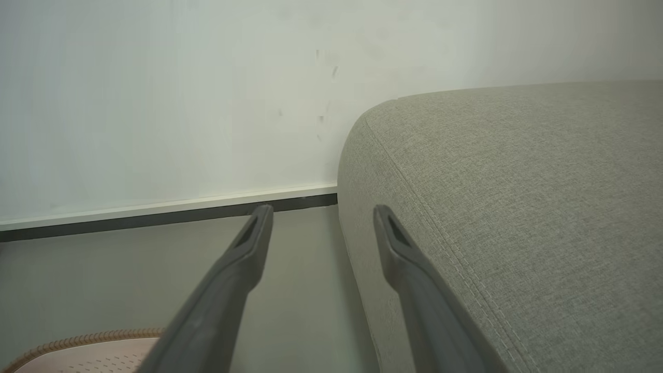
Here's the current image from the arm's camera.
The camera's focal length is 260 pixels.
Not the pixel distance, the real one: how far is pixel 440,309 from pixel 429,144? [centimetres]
24.0 centimetres
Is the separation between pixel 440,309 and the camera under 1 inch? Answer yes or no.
no
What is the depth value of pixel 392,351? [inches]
9.8 inches
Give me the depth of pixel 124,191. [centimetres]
57.8 centimetres
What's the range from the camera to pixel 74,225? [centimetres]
61.0 centimetres
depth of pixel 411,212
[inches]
9.3 inches
